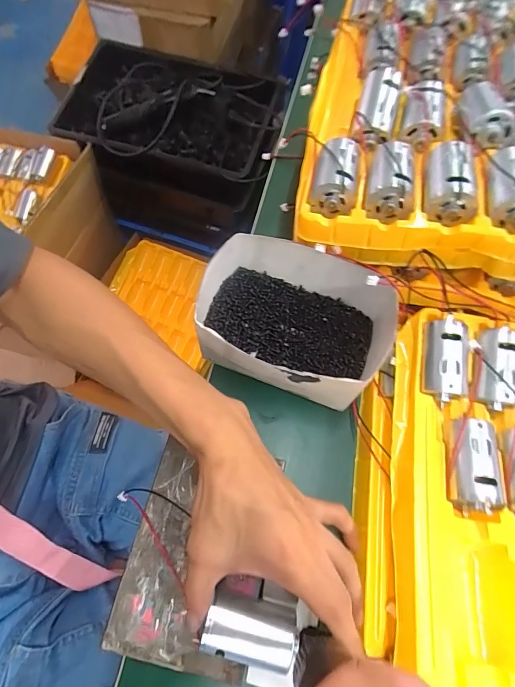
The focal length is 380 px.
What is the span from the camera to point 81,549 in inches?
14.77

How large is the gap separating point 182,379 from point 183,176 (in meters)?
0.601

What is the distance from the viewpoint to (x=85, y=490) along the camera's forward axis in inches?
15.32

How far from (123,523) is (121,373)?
20.4cm

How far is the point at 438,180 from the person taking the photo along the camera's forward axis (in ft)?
0.891

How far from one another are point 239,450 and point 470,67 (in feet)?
1.244

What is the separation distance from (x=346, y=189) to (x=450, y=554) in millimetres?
265

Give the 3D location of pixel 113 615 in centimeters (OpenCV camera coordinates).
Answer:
(-10.0, 18.9, 26.4)

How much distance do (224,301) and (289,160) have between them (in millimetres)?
236

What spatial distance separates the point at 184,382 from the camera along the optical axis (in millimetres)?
267

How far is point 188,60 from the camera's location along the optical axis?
0.829m

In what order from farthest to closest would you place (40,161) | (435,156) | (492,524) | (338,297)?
(40,161)
(338,297)
(435,156)
(492,524)

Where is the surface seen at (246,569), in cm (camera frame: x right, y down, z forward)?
(-0.7, 13.6, 22.7)

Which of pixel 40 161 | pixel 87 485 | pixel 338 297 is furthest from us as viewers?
pixel 40 161

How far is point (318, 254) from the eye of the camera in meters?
0.316

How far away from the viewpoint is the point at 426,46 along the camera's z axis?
0.349 metres

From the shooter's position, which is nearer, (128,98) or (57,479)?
(57,479)

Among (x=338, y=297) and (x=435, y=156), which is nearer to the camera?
(x=435, y=156)

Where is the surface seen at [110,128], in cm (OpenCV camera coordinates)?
(-31.4, -46.2, 81.2)

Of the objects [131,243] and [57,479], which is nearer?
[57,479]

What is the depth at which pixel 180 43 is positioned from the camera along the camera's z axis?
812mm

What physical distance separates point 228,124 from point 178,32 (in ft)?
0.753

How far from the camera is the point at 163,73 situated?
0.797 meters
